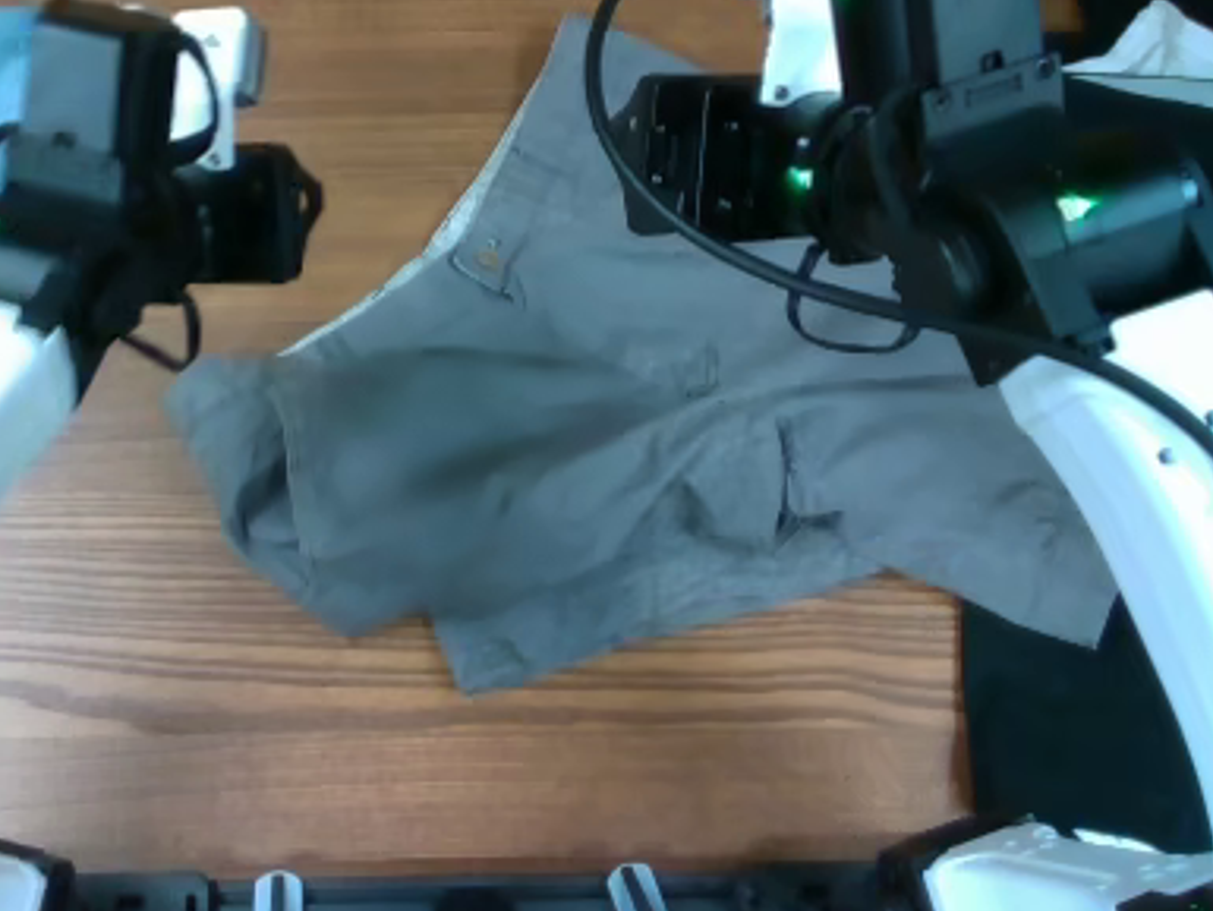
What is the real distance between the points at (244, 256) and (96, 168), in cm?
13.0
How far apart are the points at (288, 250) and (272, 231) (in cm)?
1.2
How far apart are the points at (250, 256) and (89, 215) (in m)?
0.123
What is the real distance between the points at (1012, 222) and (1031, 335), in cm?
3.5
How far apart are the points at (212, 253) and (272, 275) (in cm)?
3.4
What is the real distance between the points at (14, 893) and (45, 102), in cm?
35.5
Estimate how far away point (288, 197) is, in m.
0.678
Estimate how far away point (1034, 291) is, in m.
0.426
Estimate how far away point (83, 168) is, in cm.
57.3
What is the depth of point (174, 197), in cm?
64.1
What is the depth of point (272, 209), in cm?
68.0
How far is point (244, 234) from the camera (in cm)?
68.9
